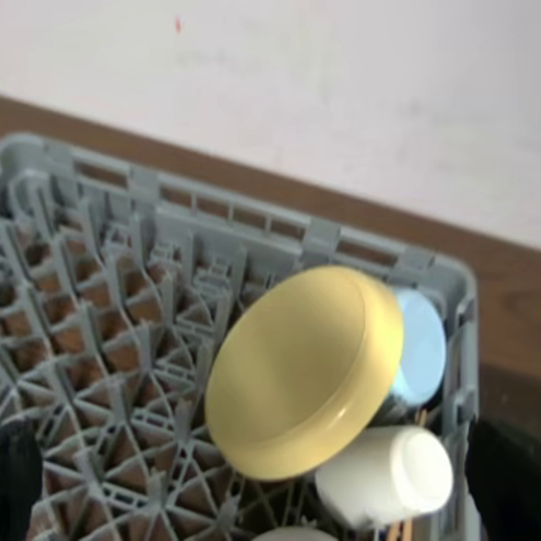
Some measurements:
Hey, could you tell me where the cup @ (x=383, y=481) sits relative to the gripper camera? Give me x, y, z in cm, with the axes defined as x right, y down, z forward.
9.5, 14.8, 34.1
